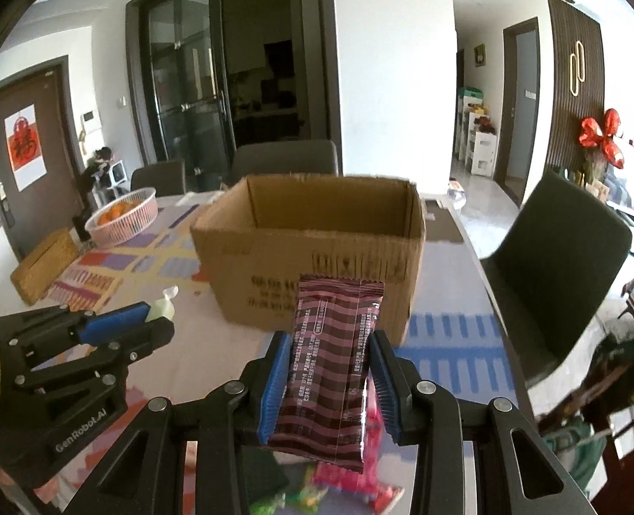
**Compute the norm of the vector from pixel (400, 149) to pixel (220, 151).
[1] 118 cm
[2] 67 cm
[3] 207 cm**
[1] 118 cm

**What's nearer the camera in this picture, pixel (220, 151) or pixel (474, 436)?
[1] pixel (474, 436)
[2] pixel (220, 151)**
[1] pixel (474, 436)

**I need to know: is pixel (208, 190) nearer the camera than pixel (368, 48) is?
[1] No
[2] Yes**
[1] No

**Is pixel (400, 149) at a shallower depth than pixel (418, 74)?
[1] No
[2] Yes**
[1] No

**Is distance camera to pixel (333, 161) smaller than 100 cm?
[1] No
[2] Yes**
[2] Yes

